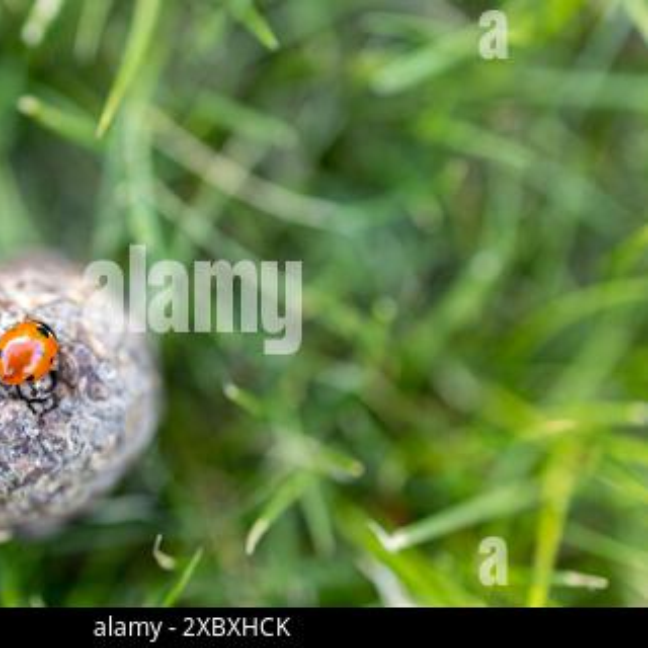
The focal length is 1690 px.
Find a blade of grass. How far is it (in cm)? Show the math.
Pixel: (258, 185)
Edge pixels: (150, 118), (357, 229)
Span in the image = sqrt((357 - 150)^2 + (229 - 118)^2) = 235 px
Physical span ≈ 2.6 cm
Depth = focal length * physical span / span in the image = 1690 * 2.6 / 235 = 18.7 cm
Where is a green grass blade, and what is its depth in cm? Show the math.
Pixel: (460, 517)
Edge pixels: (381, 541), (535, 491)
Span in the image = sqrt((535 - 381)^2 + (541 - 491)^2) = 162 px
Physical span ≈ 1.7 cm
Depth = focal length * physical span / span in the image = 1690 * 1.7 / 162 = 17.7 cm
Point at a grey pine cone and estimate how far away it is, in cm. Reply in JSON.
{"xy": [5, 426], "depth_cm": 13.7}
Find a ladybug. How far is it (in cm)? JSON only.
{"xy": [29, 363], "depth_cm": 13.2}
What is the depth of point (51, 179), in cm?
19.8
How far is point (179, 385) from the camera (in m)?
0.192
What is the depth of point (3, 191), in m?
0.187
